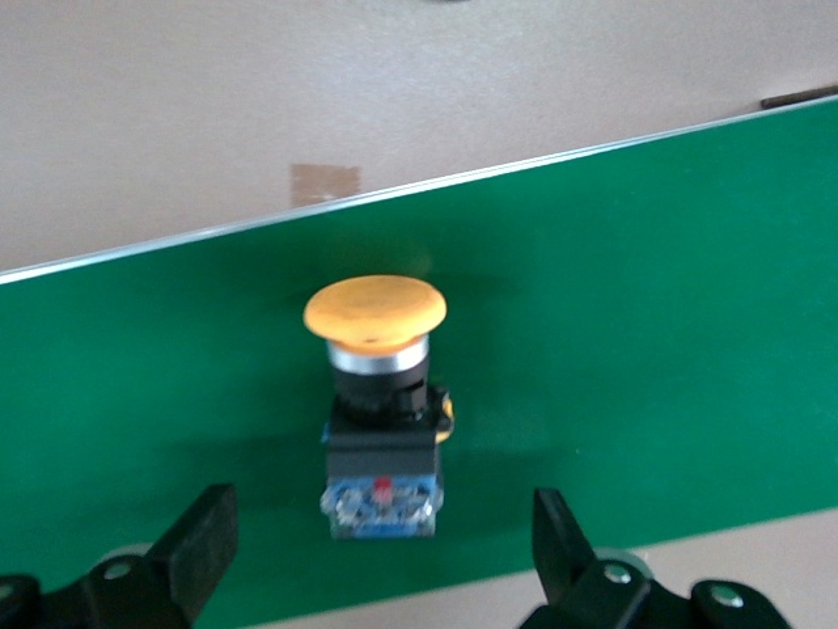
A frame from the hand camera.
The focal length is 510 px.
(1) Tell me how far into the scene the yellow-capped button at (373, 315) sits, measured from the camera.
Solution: The depth is 0.136 meters.
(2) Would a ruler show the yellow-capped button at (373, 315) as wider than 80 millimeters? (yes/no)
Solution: no
